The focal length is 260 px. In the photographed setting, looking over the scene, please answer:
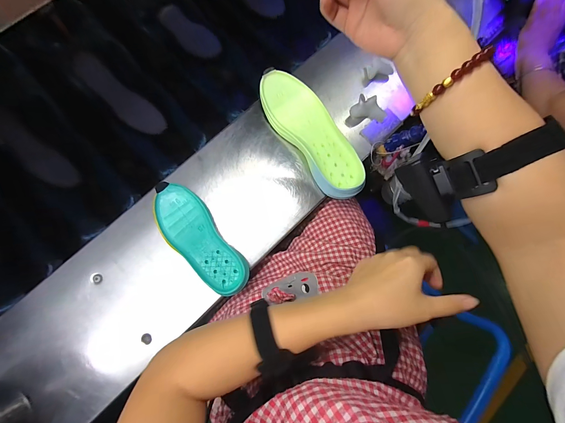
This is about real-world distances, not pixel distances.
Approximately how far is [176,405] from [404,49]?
347mm

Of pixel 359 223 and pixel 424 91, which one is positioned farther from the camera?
pixel 359 223

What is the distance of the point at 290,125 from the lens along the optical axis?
510 mm

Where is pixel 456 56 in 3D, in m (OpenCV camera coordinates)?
(0.130, -0.115, 0.197)

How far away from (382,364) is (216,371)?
0.216 m

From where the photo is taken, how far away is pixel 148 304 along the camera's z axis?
460 mm

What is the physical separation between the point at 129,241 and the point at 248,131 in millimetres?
304

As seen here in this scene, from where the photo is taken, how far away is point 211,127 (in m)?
0.570

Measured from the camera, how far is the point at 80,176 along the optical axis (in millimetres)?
528

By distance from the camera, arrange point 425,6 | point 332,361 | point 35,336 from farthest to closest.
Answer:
point 35,336, point 332,361, point 425,6

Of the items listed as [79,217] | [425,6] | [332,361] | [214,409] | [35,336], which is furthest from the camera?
[79,217]

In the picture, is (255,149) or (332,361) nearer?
(332,361)

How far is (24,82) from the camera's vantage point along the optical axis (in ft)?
1.815

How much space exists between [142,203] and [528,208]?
1.751 feet

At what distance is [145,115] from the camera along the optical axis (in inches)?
21.50

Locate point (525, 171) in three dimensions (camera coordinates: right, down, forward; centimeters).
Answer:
(17.8, -2.9, 19.3)

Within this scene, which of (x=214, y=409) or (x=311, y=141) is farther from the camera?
(x=311, y=141)

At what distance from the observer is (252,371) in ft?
0.778

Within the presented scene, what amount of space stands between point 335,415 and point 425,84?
28.1 centimetres

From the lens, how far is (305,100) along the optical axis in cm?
50.9

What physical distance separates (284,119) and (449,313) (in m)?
0.411

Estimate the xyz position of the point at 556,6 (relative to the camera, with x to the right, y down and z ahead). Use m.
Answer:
(0.571, -0.427, 0.552)

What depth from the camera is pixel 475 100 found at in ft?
0.655
